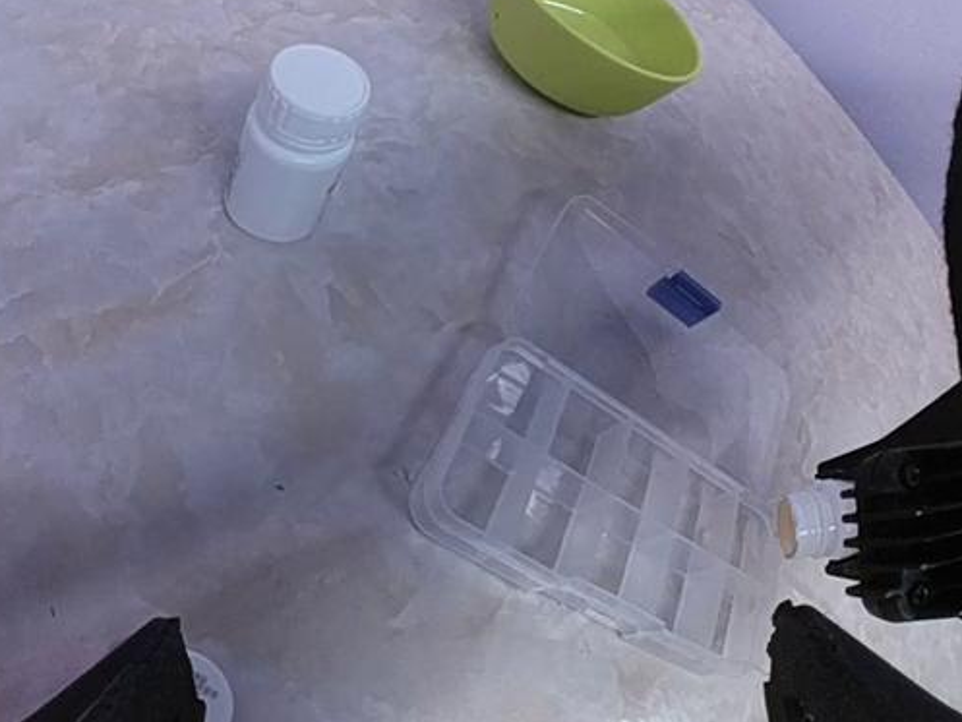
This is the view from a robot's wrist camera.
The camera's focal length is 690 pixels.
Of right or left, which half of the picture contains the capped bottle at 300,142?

Left

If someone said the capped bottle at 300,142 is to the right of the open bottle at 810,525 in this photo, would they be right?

No

